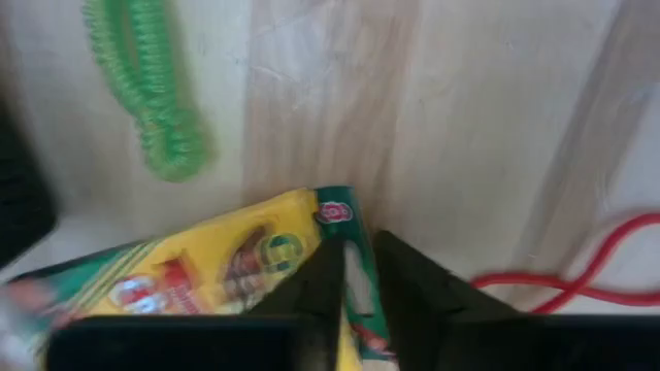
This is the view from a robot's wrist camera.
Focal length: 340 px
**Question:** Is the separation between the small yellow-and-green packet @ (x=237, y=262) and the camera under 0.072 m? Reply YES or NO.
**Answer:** NO.

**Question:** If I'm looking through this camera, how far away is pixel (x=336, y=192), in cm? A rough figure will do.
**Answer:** 10 cm.

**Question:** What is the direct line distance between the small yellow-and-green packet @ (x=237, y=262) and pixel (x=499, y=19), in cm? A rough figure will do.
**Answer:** 10 cm.

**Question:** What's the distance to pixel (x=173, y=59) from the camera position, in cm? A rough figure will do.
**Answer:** 10 cm.

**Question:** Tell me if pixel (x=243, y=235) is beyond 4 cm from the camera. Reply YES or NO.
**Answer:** YES.

